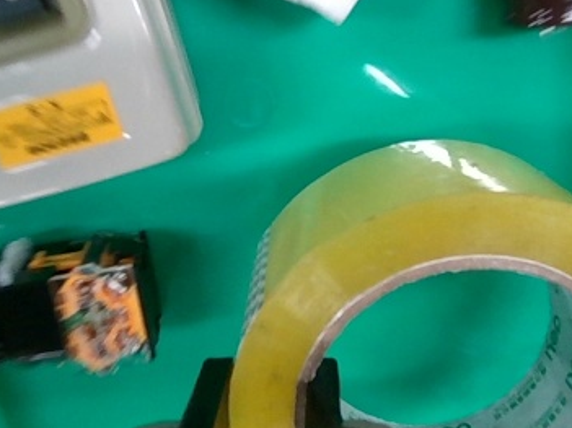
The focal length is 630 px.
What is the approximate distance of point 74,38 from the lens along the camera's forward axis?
139 millimetres

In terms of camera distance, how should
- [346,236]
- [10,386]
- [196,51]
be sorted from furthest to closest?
[10,386] > [196,51] > [346,236]

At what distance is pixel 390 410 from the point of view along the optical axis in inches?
9.72

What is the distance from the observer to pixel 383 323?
0.232m

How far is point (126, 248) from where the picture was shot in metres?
0.201

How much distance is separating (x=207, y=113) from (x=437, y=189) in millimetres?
88

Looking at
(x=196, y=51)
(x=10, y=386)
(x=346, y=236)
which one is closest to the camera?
(x=346, y=236)

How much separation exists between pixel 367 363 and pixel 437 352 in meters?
0.027

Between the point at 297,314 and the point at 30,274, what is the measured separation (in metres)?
0.091

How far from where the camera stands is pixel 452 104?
7.97 inches

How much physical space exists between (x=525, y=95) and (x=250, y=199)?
9.7cm

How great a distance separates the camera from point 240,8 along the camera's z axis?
0.186 metres

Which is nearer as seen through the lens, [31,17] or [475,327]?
[31,17]

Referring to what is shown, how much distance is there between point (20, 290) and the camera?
0.186m

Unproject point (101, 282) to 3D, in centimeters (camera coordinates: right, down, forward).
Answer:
(-5.4, 2.0, 19.0)

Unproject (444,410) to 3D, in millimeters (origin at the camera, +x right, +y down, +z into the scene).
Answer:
(61, 76, 248)

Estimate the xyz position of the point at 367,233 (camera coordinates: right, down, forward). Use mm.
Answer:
(17, 4, 135)

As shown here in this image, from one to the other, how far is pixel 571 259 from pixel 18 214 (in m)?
0.164

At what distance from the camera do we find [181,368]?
0.234 meters

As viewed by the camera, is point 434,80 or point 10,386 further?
point 10,386

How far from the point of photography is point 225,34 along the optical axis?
0.621 ft

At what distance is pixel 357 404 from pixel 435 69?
12.9 cm
